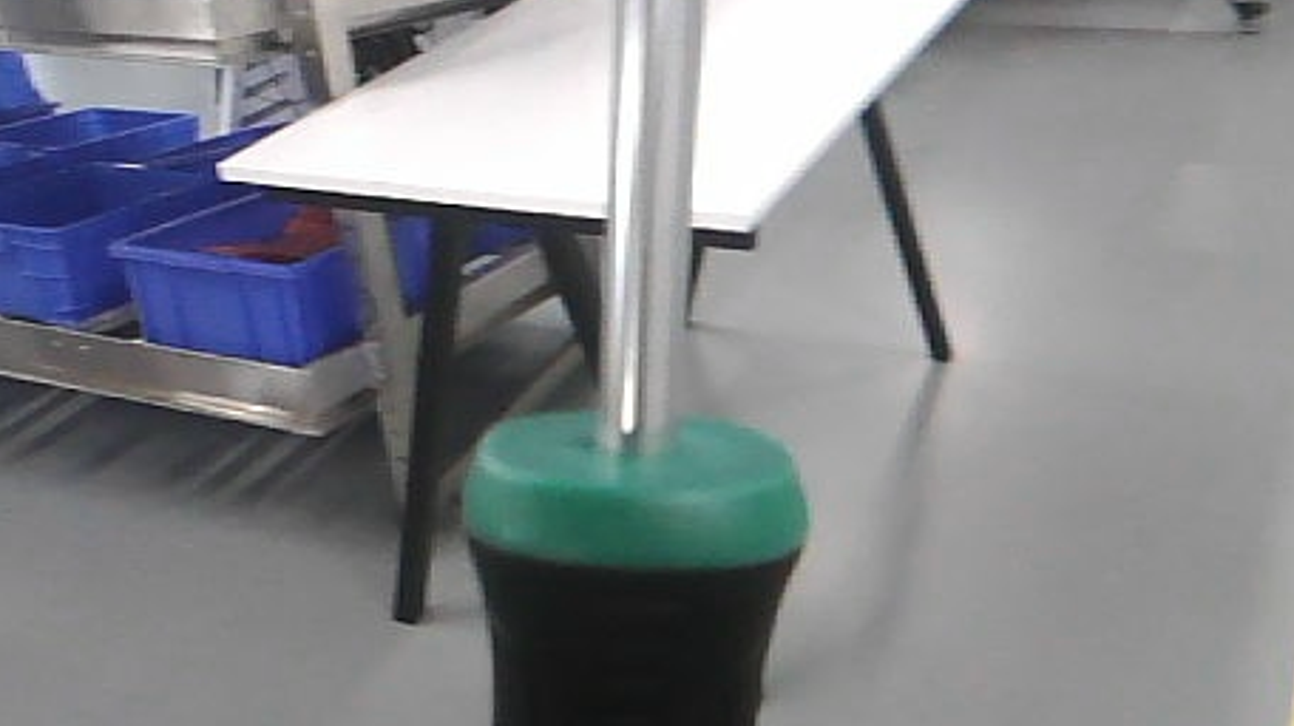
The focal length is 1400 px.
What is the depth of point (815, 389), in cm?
252.0
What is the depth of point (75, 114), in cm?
312.5
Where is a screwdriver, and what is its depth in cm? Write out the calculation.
Position in the image: (639, 531)
Edges: (474, 544), (797, 551)
Apparent span = √((797 - 474)² + (551 - 544)²) = 323 px
True span ≈ 2.4 cm
Depth = focal length × true span / apparent span = 1400 × 2.4 / 323 = 10.4 cm
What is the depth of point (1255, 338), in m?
2.522
